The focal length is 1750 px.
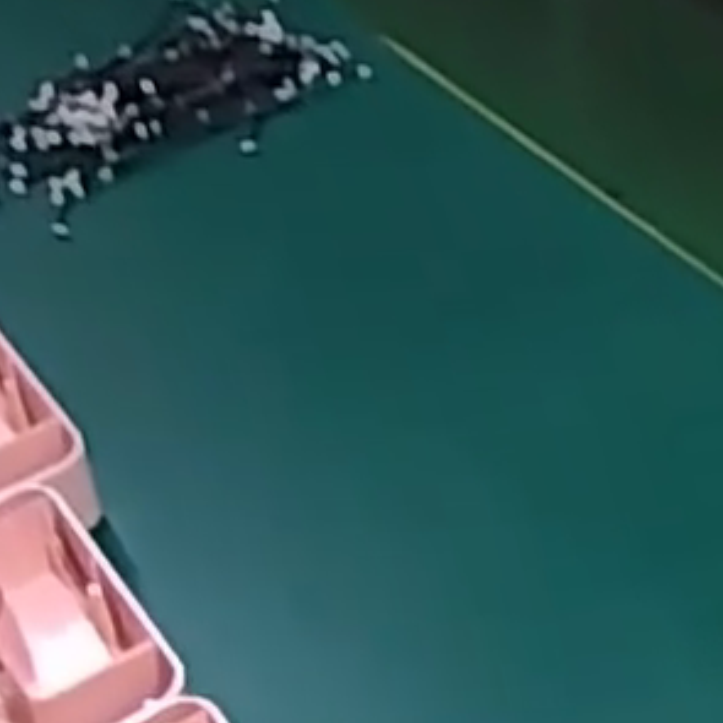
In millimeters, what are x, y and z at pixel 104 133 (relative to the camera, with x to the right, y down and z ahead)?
(-131, -117, 919)

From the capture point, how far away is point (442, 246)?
0.848 m

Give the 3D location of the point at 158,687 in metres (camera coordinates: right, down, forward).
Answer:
(-0.069, 0.111, 0.605)

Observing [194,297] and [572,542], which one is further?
[194,297]

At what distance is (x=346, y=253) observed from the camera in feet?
2.834

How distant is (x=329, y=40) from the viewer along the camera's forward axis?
960mm

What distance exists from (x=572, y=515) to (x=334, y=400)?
130mm

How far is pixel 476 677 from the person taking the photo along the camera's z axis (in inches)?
29.13

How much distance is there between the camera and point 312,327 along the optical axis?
84.6cm

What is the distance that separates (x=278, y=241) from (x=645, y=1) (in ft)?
1.152

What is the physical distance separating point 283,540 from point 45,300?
168mm

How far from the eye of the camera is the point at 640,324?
30.46 inches

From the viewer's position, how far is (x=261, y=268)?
0.867 m

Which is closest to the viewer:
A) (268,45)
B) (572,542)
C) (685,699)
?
(685,699)

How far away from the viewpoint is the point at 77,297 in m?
0.860

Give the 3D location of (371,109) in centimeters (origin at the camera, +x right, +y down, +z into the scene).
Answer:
(0.6, -13.3, 93.0)

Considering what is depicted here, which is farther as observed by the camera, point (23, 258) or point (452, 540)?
point (23, 258)

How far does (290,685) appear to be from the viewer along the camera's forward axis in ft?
2.508

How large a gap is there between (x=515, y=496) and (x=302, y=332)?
139 millimetres

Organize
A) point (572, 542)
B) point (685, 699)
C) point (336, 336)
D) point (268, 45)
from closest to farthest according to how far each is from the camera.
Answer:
point (685, 699) → point (572, 542) → point (336, 336) → point (268, 45)

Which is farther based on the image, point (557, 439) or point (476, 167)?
point (476, 167)

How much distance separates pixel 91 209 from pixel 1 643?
30.4cm

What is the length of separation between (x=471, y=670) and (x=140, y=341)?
0.762 ft
